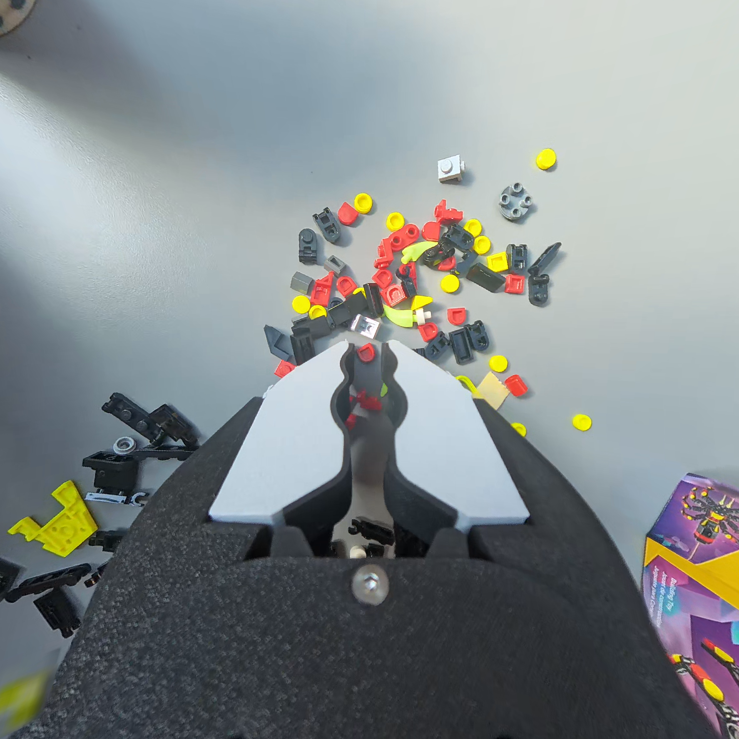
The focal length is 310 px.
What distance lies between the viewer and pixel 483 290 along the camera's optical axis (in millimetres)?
150

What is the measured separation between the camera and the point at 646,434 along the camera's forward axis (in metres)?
0.164

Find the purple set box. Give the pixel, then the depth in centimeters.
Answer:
(695, 592), 14.5 centimeters

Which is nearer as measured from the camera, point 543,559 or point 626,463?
point 543,559

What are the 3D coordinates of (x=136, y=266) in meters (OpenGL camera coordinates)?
(-0.101, 0.045, -0.134)

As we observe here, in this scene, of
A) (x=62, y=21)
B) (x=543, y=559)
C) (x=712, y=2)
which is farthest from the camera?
(x=712, y=2)

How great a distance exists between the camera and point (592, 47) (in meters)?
0.146

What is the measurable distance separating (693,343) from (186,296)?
253 mm

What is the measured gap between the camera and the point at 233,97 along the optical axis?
13.3 cm

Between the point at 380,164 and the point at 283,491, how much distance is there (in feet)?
0.469

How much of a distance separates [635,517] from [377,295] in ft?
0.596

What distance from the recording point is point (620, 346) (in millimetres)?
160

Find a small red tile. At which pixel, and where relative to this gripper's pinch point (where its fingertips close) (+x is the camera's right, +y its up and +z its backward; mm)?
[365,353], offset (-1, -3, -3)

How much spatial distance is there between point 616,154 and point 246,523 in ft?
0.716

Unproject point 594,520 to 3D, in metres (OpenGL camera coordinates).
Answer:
(0.046, -0.031, -0.063)

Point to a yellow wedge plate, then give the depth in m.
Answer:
(60, 519), 0.135 m

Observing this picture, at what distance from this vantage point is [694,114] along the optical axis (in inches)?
6.06

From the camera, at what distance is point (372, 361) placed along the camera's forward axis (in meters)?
0.147

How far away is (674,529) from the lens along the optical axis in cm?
16.0

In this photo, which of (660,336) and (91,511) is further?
(660,336)
